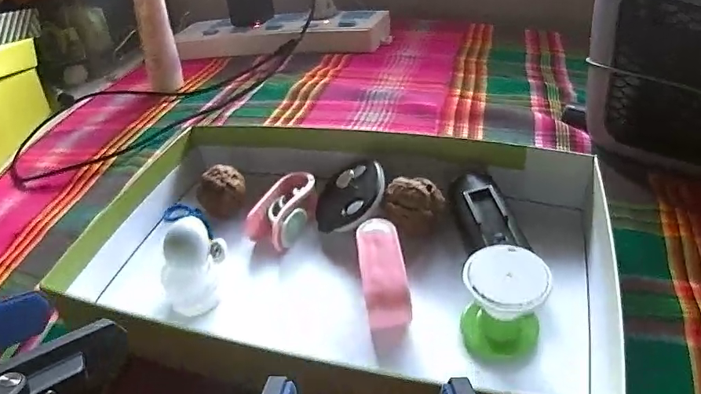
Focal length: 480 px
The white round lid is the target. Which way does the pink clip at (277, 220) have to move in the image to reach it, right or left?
right
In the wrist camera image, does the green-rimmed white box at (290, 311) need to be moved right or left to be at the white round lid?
right
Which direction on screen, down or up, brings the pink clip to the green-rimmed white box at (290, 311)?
down
